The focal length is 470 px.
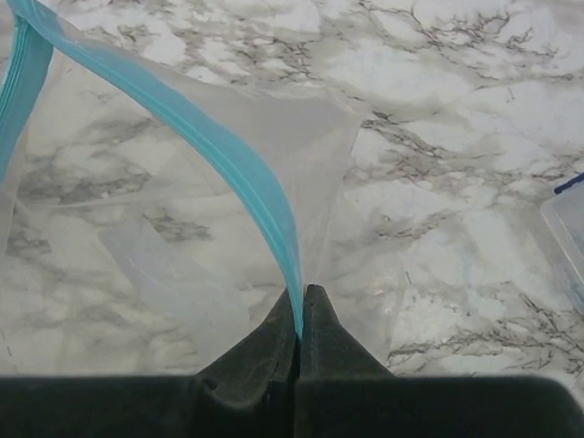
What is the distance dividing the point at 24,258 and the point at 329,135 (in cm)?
25.8

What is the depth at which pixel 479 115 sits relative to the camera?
41.5cm

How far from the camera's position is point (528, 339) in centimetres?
36.6

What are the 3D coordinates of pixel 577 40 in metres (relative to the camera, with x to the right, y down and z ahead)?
(0.277, -0.174, 0.440)

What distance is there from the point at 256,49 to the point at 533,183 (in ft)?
0.889

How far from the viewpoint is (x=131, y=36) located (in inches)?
16.56

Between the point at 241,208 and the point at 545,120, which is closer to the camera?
the point at 241,208

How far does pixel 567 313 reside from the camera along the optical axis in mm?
373

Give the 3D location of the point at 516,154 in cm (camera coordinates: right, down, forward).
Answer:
(20.0, -5.8, 40.7)

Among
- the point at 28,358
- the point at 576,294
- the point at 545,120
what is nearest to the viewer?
the point at 28,358

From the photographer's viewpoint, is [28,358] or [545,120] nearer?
[28,358]

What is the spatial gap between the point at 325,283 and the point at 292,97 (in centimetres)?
16.2

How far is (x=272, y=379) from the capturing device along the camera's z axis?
0.076 meters

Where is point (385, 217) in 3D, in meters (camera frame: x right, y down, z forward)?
(0.078, -0.001, 0.388)

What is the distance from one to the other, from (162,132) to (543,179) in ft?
1.087

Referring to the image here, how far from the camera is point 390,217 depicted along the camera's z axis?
1.273 ft

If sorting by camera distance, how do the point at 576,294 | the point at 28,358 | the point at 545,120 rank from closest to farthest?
the point at 28,358, the point at 576,294, the point at 545,120

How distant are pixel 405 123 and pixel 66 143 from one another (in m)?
0.283

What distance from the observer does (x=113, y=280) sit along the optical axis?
1.207 feet

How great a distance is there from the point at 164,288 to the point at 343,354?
30.0cm

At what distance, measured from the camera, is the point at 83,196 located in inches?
15.10

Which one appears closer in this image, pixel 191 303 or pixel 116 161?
pixel 191 303

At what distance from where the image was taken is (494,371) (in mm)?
359
